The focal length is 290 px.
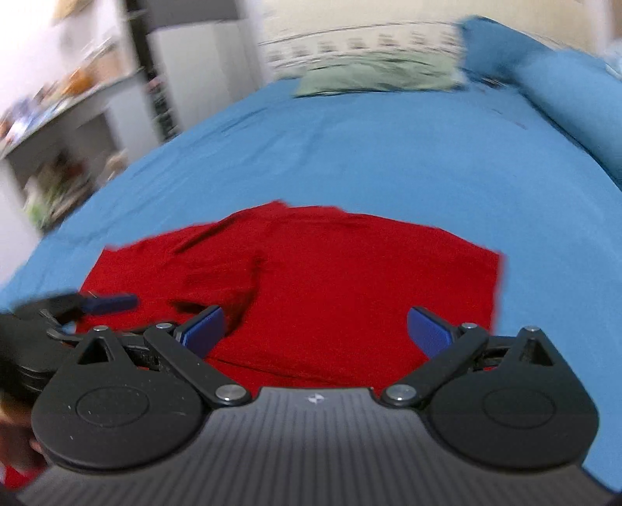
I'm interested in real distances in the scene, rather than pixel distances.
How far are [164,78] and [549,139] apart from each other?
1.354 metres

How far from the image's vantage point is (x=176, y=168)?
0.638 meters

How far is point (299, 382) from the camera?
0.198 m

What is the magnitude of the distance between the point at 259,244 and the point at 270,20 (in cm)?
154.3

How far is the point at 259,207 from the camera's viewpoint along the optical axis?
0.403m

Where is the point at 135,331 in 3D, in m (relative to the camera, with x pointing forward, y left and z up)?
(0.083, 0.062, -0.033)

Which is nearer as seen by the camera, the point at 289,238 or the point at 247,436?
the point at 247,436

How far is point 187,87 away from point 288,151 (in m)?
0.905

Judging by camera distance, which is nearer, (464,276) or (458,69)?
(464,276)

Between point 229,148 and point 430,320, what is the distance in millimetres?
676

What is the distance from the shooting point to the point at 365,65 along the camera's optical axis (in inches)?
38.19

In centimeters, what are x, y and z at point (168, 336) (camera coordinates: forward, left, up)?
(7.9, 4.6, -3.1)

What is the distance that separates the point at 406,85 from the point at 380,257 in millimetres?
890

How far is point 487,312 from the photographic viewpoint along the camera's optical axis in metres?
0.207

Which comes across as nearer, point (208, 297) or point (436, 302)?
point (436, 302)

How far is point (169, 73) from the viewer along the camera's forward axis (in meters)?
0.995

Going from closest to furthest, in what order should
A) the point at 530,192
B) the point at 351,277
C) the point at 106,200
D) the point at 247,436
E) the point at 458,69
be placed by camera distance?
the point at 247,436
the point at 351,277
the point at 530,192
the point at 106,200
the point at 458,69

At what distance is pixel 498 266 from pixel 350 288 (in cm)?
15.3

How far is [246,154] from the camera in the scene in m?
0.616

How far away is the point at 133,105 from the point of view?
819 millimetres

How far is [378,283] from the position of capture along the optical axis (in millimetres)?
261

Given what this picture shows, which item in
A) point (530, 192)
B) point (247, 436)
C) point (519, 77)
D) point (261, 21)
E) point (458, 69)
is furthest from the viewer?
point (261, 21)

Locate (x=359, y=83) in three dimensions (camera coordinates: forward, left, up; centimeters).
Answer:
(97.9, -17.2, 58.6)
